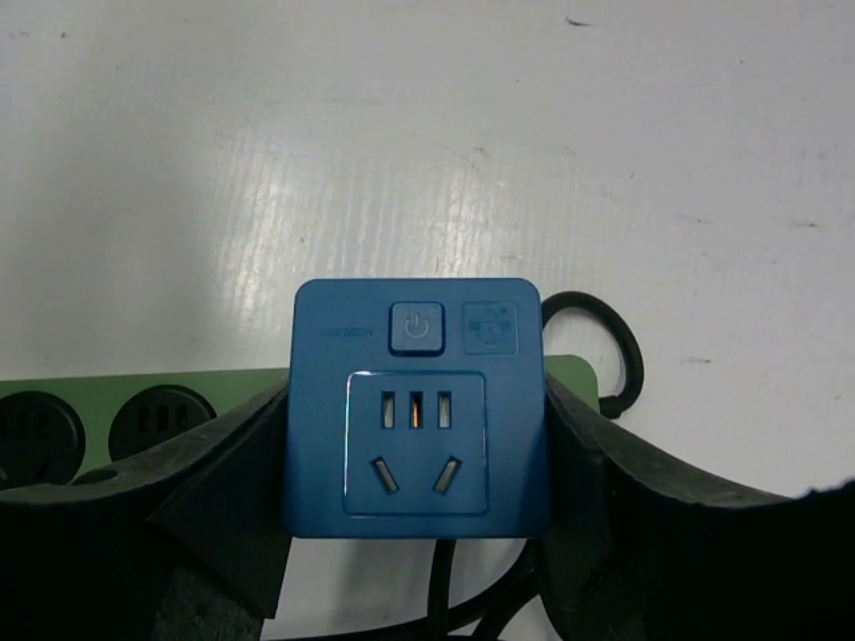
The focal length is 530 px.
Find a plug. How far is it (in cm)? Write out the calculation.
Location: (417, 440)
Endpoints: (416, 279), (416, 537)
Apparent span = 537 − 279 = 258 px
Real span ≈ 5.6 cm
Depth = focal length × real span ÷ apparent span = 530 × 5.6 ÷ 258 = 11.5 cm
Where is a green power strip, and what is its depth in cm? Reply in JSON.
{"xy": [96, 399], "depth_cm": 17.8}
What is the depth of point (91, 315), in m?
0.21
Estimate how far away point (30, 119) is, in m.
0.21
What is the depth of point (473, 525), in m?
0.11
